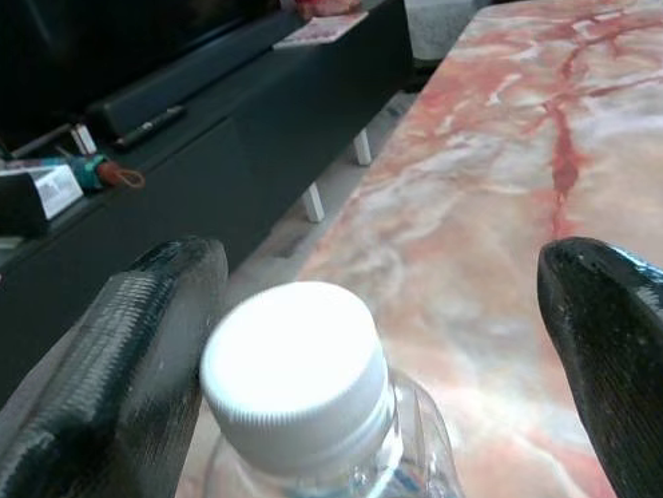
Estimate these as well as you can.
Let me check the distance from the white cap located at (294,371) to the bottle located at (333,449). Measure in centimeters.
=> 1.2 cm
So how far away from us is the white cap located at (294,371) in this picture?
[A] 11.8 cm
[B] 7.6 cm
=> B
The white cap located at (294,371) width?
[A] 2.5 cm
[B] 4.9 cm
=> A
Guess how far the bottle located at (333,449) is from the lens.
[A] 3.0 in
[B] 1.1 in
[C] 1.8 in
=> A
